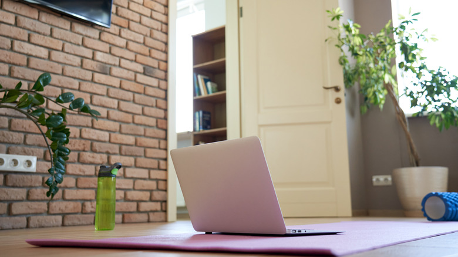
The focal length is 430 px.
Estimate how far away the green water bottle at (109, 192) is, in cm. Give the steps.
Edges: (110, 165), (103, 230)
True span ≈ 30.4 cm
Span in the image = √((110 − 103)² + (230 − 165)²) = 65 px
Depth = focal length × true span ÷ span in the image = 430 × 30.4 ÷ 65 = 201.1 cm
